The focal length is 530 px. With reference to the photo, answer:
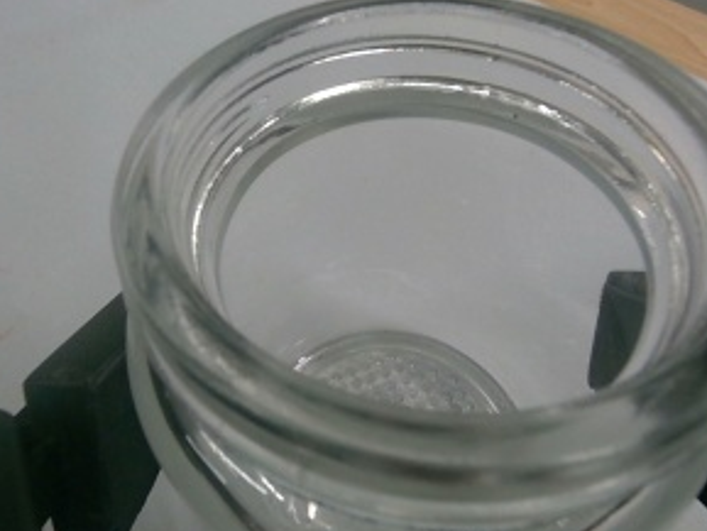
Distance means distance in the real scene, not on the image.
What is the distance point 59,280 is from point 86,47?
5.27 inches

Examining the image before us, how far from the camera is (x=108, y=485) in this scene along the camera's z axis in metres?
0.07

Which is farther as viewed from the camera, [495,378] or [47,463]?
[495,378]

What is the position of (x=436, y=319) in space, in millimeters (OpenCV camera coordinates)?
(26, 17, 164)

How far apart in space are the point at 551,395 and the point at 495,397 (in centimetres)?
1.9

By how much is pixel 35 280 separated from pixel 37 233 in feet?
0.07

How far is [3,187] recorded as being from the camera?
190mm

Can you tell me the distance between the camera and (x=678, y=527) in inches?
4.76

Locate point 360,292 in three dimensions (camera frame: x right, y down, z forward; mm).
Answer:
(2, 9, 169)

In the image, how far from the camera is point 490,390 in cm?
14.2

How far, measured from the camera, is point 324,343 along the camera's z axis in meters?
0.16

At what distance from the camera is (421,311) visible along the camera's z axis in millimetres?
166

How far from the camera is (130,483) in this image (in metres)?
0.07

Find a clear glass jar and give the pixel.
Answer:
(448, 466)

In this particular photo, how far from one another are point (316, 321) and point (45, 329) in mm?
79

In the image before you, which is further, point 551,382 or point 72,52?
point 72,52

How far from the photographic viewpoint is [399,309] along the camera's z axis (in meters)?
0.17
